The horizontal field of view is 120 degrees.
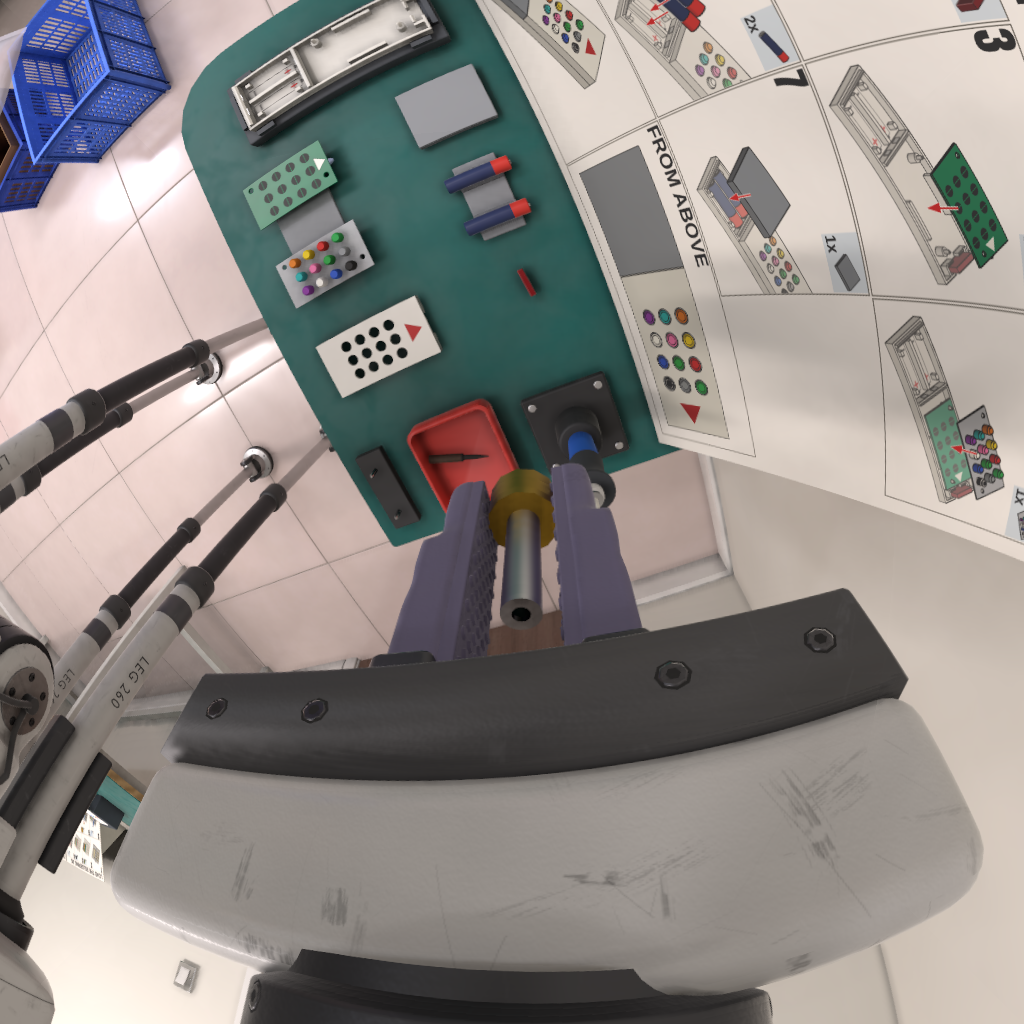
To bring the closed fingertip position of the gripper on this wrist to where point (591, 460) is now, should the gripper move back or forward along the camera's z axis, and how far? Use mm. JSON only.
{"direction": "forward", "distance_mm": 122}

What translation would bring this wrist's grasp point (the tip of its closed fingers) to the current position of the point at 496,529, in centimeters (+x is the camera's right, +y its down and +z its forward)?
(-0.8, 0.9, -1.0)

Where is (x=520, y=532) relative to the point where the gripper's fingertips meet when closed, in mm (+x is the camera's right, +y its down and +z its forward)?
(-2, 9, -25)

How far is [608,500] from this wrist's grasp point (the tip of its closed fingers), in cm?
12.1

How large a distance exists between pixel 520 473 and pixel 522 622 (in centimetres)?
5.3

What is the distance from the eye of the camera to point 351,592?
150.0cm

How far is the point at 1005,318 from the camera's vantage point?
0.099m

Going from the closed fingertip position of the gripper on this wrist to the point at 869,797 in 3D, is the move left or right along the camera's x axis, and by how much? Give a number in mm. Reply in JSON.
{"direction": "right", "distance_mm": 32}

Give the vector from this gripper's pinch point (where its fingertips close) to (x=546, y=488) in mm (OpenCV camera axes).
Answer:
(6, -3, -10)

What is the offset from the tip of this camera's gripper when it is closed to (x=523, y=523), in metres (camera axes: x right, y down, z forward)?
(-0.001, 0.007, -0.021)

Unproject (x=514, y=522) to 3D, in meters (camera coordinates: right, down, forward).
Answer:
(0.001, 0.003, 0.134)

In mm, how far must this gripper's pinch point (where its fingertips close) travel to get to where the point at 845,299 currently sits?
165

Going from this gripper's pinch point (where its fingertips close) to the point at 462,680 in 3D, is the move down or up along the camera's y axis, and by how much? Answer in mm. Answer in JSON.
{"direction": "down", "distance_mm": 27}

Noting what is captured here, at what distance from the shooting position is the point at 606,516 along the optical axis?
0.115m

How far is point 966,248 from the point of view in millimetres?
100

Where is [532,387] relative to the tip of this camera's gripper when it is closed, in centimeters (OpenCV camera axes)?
(1.1, -8.6, 19.1)

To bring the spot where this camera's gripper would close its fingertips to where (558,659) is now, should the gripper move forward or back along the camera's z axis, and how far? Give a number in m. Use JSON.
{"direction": "back", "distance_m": 0.089}

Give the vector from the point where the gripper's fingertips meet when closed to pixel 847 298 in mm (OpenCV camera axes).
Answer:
(140, -88, 8)
